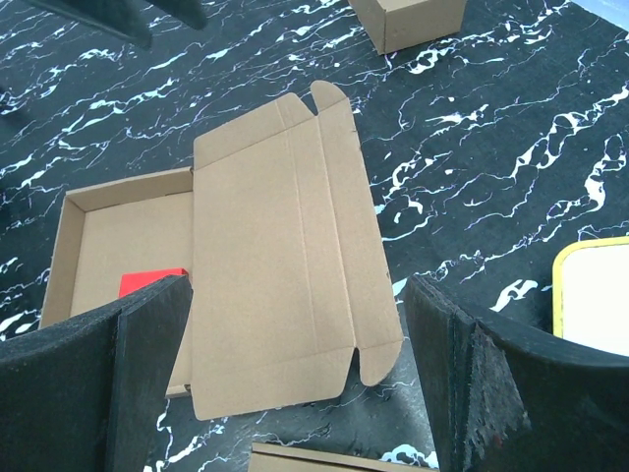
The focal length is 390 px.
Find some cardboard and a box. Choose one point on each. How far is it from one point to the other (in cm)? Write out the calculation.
Cardboard: at (396, 25), depth ≈ 40.7 cm
Box: at (269, 226), depth ≈ 29.9 cm
Gap across the image ≈ 24.9 cm
Depth gap = 40.7 − 29.9 = 10.8 cm
Total distance = √(gap across the image² + depth gap²) = √(24.9² + 10.8²) = 27.1 cm
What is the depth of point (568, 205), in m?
0.33
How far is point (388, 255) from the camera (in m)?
0.33
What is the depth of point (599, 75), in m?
0.38
